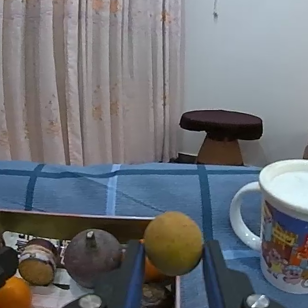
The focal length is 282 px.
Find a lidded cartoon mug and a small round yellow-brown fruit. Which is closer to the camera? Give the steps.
Lidded cartoon mug: pixel (306, 227), depth ~ 18.7 cm
Small round yellow-brown fruit: pixel (173, 244), depth ~ 11.3 cm
Depths: 11.3 < 18.7
Closer to the camera: small round yellow-brown fruit
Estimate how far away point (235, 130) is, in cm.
190.7
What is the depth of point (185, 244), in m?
0.11
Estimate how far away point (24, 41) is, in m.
1.13
